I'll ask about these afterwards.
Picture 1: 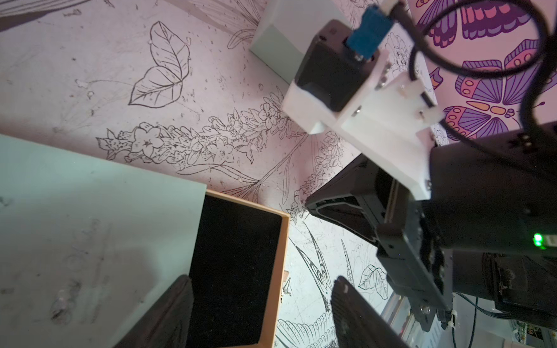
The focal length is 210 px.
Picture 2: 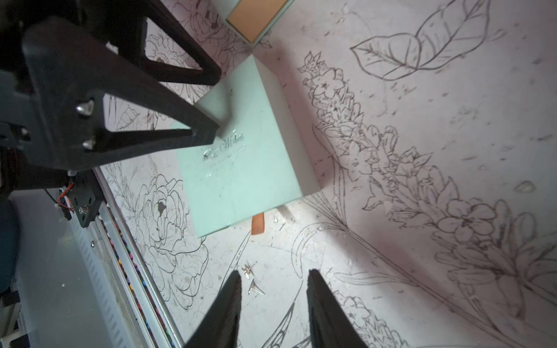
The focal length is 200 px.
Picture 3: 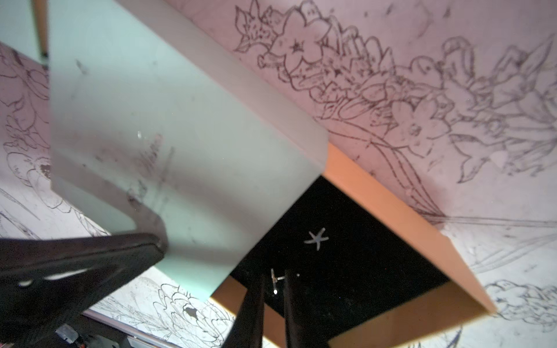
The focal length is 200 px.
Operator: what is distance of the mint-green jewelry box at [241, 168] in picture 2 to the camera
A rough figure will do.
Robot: Depth: 5 inches.
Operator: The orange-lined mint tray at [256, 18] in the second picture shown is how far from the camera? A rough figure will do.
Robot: About 6 inches from the camera.
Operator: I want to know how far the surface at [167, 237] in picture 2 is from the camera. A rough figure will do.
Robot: 9 inches.
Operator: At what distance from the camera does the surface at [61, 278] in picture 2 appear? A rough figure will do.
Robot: That's 14 inches.
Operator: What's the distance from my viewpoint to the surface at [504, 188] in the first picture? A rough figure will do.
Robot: Somewhere near 4 inches.
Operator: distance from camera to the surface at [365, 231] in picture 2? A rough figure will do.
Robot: 5 inches, roughly.
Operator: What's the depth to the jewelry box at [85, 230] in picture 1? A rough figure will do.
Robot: Close to 3 inches.
